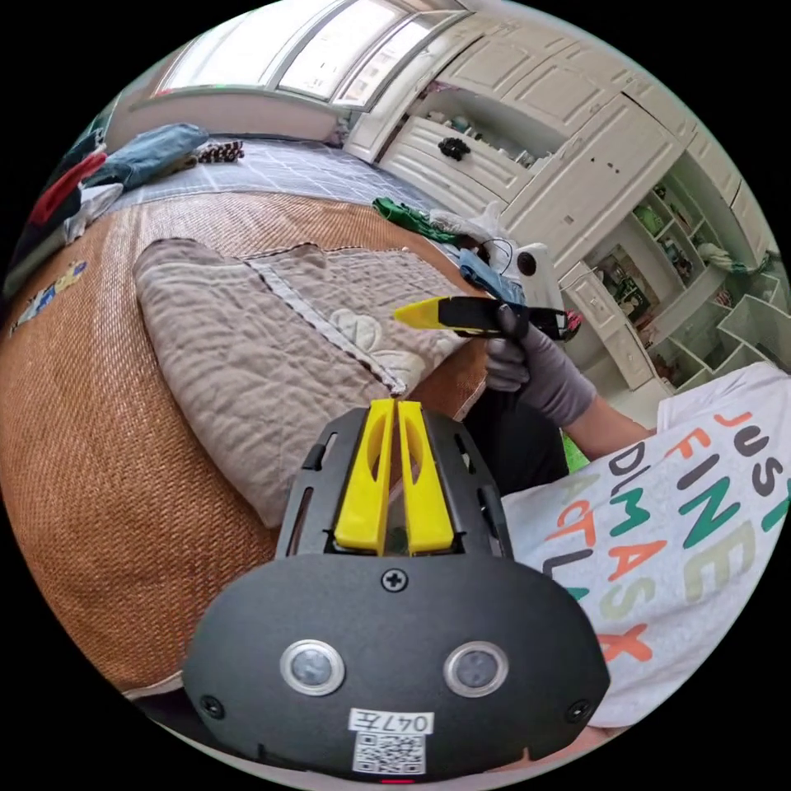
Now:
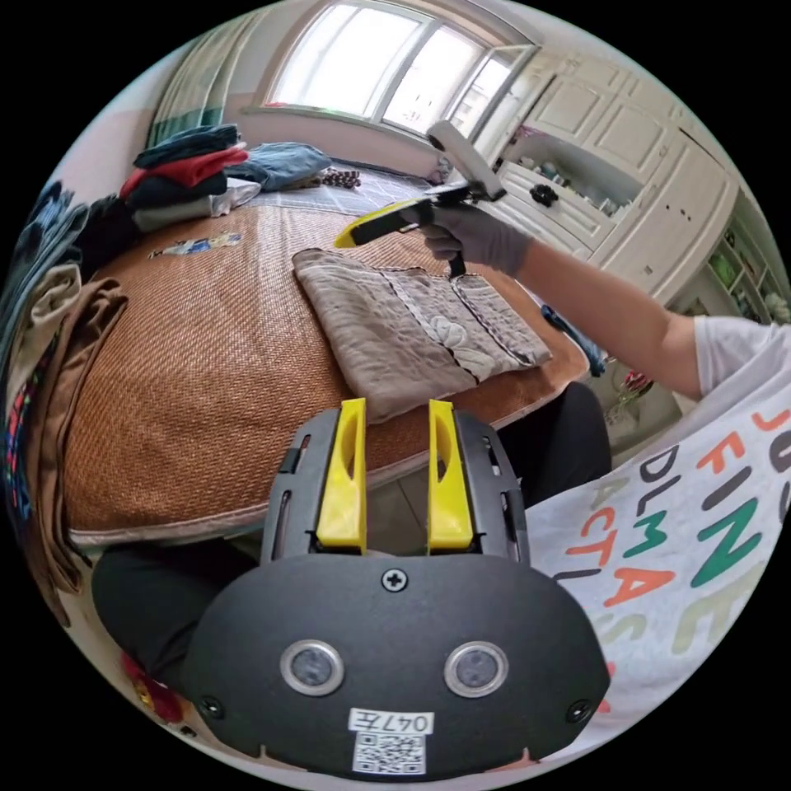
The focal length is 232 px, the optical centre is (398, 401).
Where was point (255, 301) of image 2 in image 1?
[87, 371]
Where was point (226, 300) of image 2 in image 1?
[61, 384]
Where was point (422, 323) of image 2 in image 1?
[317, 324]
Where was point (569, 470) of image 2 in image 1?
[524, 456]
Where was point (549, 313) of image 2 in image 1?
[470, 274]
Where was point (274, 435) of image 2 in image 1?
[168, 588]
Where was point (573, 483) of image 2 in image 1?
[530, 470]
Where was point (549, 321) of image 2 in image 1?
[471, 282]
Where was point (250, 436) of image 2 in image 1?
[145, 596]
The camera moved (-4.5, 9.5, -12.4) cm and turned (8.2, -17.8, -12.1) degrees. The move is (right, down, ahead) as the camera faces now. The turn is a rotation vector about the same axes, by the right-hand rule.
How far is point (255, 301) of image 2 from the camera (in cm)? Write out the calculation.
Same point in image 1: (87, 371)
Lens distortion: too large to triangulate
Depth ~ 34.3 cm
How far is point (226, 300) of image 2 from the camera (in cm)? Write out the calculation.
Same point in image 1: (61, 384)
Lens distortion: too large to triangulate
Depth ~ 32.2 cm
